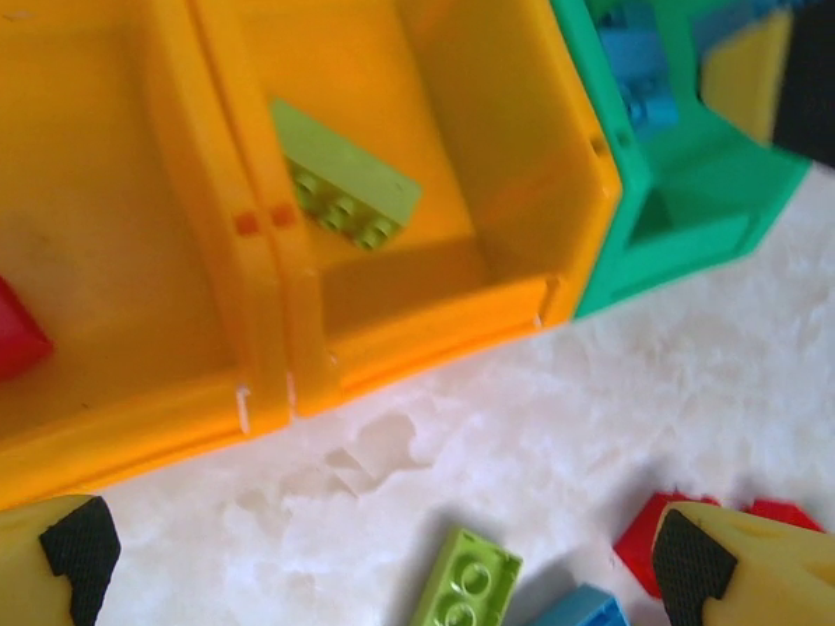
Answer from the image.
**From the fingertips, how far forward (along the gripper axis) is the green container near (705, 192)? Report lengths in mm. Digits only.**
211

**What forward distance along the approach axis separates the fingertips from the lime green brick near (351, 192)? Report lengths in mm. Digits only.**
133

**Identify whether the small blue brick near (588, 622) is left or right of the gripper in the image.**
right

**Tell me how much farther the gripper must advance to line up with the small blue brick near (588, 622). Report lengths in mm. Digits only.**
80

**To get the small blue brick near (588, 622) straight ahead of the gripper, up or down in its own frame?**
down

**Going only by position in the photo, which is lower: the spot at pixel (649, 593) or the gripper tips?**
the spot at pixel (649, 593)

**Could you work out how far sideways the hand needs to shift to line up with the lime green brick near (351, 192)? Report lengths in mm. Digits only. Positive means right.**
-11

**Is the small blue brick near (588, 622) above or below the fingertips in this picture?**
below

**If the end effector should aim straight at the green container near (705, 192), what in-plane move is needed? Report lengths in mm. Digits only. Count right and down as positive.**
(+164, -11)

